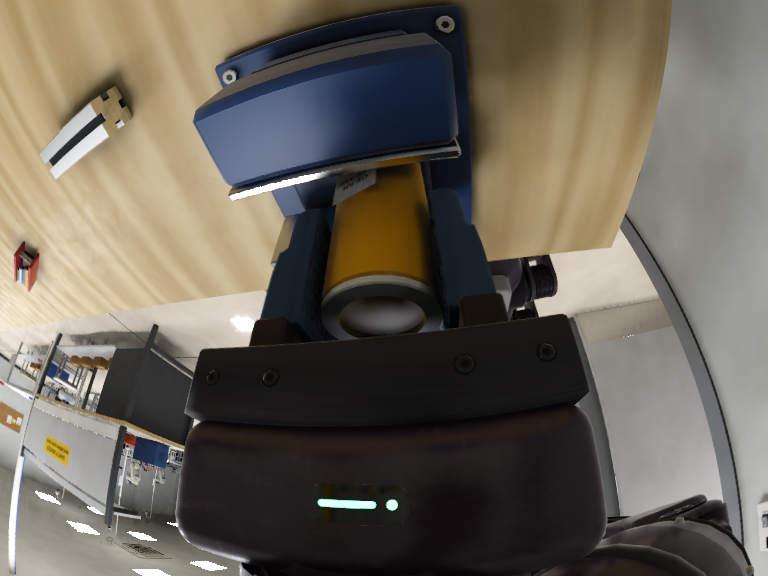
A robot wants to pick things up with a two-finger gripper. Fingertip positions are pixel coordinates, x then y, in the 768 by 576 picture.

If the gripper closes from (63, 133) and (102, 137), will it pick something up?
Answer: No

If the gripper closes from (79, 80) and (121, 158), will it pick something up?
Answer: Yes

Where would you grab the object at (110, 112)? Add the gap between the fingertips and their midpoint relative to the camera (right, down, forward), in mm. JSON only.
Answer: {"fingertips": [[72, 104], [103, 155]], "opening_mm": 52, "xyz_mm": [-227, -121, 145]}

